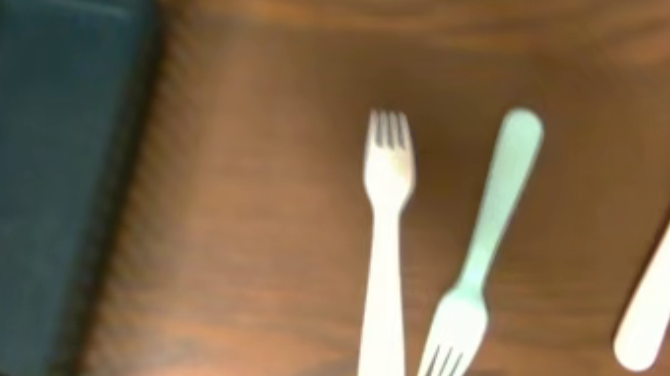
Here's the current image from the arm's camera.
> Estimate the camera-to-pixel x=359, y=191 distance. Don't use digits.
thirty-five centimetres
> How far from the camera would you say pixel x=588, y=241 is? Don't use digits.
thirty-five centimetres
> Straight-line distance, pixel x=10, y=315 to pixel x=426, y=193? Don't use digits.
twenty-three centimetres
